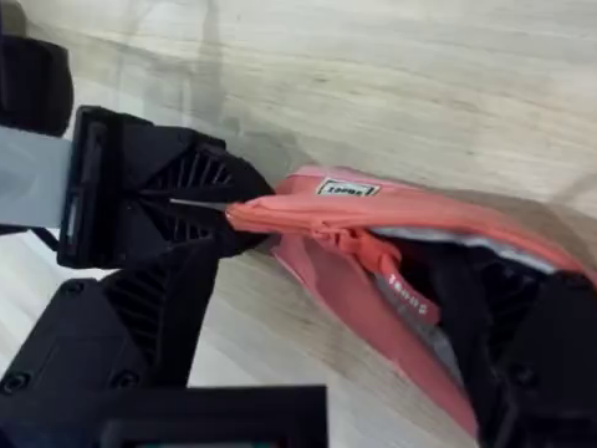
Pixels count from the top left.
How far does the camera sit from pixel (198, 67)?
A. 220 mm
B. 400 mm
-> B
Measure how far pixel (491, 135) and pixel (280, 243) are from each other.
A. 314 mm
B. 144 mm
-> B
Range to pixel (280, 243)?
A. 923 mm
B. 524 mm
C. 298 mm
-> C
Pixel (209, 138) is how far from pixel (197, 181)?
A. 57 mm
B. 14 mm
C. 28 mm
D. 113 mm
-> C
